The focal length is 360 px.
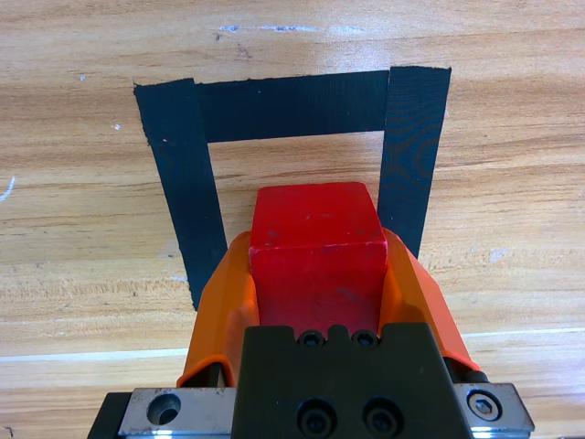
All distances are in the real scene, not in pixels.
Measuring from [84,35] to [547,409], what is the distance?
30.7 cm

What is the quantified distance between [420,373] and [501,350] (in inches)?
6.20

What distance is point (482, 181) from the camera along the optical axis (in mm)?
137

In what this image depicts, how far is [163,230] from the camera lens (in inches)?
5.75

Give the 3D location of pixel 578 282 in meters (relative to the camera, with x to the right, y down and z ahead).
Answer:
(0.134, 0.028, 0.166)

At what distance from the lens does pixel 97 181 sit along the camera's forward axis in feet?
0.44

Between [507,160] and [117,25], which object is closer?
[117,25]

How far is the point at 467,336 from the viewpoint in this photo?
18.5 cm

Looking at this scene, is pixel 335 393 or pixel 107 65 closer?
pixel 335 393

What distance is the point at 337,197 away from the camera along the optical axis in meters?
0.12

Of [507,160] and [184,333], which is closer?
[507,160]

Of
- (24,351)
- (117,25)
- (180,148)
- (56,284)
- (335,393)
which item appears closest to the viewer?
(335,393)

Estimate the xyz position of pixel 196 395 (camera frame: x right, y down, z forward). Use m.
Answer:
(-0.020, 0.036, 0.075)

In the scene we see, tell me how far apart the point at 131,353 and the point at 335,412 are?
15.9cm

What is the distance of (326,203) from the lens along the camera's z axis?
12.1 cm

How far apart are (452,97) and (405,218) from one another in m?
0.05

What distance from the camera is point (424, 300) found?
9.6 cm

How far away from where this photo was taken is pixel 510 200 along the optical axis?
0.14 meters

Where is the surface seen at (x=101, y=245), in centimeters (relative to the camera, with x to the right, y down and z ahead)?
(-7.9, 1.0, 15.0)

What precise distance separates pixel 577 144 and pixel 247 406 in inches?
5.64

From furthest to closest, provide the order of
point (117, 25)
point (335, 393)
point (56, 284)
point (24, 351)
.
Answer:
point (24, 351) > point (56, 284) > point (117, 25) > point (335, 393)

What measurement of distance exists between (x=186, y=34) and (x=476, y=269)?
148 millimetres

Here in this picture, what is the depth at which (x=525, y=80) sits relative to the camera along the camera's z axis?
117mm
